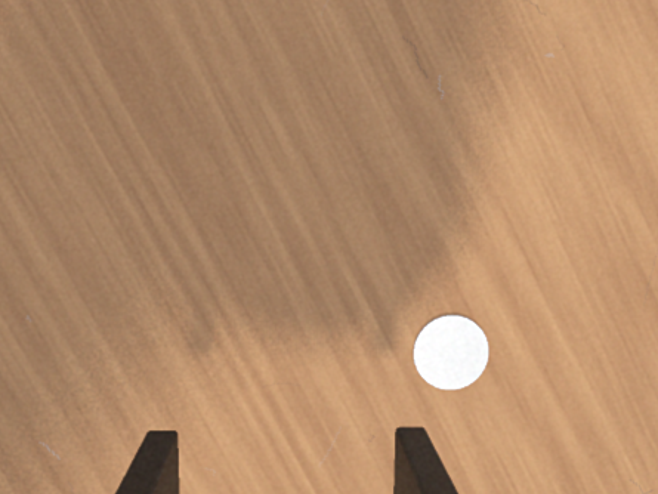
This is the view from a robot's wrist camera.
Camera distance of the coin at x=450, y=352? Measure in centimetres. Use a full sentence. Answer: Seen from the camera, the coin at x=450, y=352 lies at a depth of 19.7 cm.
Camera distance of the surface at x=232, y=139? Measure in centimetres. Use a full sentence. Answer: Seen from the camera, the surface at x=232, y=139 lies at a depth of 18.8 cm.
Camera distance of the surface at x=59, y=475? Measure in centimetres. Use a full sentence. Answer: Seen from the camera, the surface at x=59, y=475 lies at a depth of 19.4 cm.
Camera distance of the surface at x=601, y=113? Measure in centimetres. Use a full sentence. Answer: Seen from the camera, the surface at x=601, y=113 lies at a depth of 19.5 cm.
